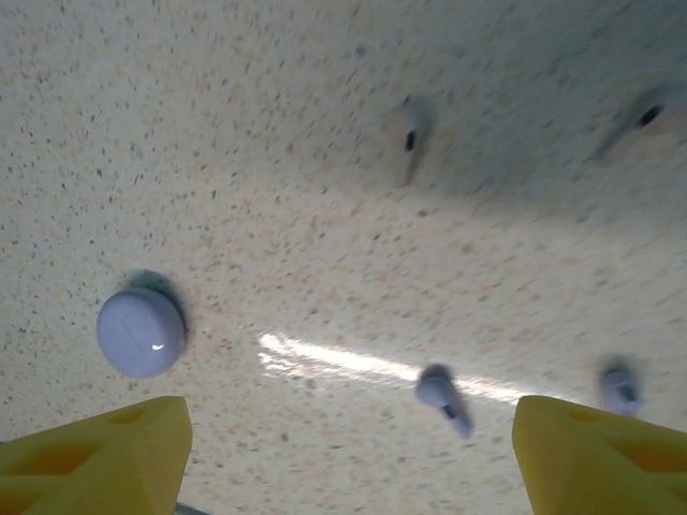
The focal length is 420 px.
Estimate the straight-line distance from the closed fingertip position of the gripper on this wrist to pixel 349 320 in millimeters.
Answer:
107

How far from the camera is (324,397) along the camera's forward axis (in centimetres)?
21.0

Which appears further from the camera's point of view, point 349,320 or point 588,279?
point 349,320

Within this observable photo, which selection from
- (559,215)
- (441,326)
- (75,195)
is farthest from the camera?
(75,195)

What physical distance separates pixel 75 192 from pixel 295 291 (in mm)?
142

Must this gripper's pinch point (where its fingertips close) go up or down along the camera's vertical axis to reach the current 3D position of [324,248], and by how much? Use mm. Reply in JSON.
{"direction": "up", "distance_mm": 41}

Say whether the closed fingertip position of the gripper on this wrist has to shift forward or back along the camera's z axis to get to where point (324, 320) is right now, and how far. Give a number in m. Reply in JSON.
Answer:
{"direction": "forward", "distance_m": 0.111}

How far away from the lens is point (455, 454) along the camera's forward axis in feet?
0.64

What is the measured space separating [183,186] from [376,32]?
0.390 ft

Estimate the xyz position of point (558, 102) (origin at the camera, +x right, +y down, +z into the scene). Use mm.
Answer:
(83, -62, 161)

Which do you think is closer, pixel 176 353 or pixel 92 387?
pixel 176 353

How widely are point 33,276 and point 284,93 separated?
0.20 m

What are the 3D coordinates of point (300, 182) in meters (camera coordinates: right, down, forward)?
(-0.021, -0.037, 0.196)

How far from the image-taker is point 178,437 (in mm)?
89

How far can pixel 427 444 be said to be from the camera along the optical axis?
19.8 cm

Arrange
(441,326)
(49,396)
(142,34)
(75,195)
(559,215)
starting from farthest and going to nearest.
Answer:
(49,396) → (75,195) → (142,34) → (441,326) → (559,215)

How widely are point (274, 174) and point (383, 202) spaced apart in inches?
2.14

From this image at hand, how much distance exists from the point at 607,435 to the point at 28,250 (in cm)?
30.2

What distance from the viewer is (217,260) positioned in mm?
216

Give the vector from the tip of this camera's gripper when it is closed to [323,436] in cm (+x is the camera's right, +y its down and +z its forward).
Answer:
(-1.2, 5.4, 12.1)

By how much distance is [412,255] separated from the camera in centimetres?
18.7

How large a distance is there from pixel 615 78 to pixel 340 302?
0.14 meters

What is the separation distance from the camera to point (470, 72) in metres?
0.17

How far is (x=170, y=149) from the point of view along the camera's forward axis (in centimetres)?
21.4

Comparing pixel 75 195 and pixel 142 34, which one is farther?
pixel 75 195

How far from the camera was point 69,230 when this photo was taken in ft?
0.79

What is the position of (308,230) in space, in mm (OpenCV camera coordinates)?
(-17, -15, 199)
